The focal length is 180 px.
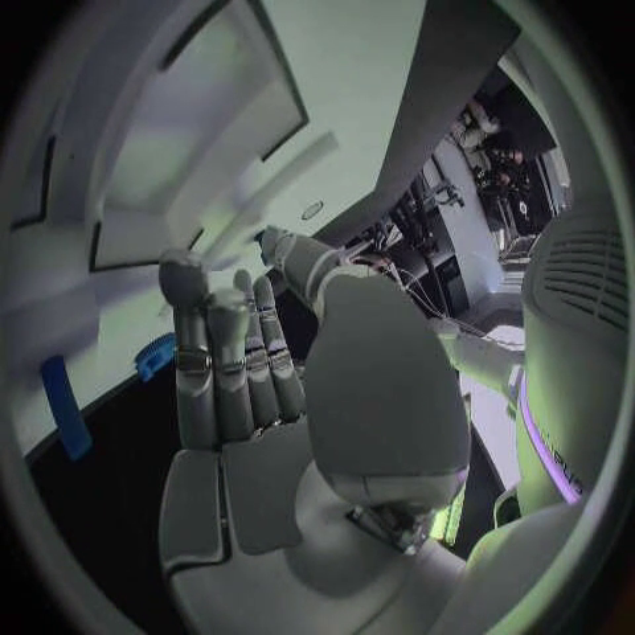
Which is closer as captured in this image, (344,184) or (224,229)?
(224,229)

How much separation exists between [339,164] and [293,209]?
0.04 metres

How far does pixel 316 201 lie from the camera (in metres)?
0.14

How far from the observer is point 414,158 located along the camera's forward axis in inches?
7.20

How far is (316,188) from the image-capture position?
12.3 cm

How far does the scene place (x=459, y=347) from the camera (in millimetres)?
379

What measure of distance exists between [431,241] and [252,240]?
0.62 m

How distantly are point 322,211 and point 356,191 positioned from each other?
2.10 inches

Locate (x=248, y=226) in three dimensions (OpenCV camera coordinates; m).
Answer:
(-0.043, -0.048, 0.108)

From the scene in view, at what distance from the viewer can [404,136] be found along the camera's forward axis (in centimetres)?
11.9

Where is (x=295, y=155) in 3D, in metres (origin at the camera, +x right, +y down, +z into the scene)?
(-0.009, -0.068, 0.079)

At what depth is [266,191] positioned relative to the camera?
0.290 ft

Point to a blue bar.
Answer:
(62, 404)

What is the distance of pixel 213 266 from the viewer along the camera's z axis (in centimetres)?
12.2

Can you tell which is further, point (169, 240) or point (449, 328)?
point (449, 328)

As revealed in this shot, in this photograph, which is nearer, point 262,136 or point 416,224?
point 262,136

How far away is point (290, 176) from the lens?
9.0 cm
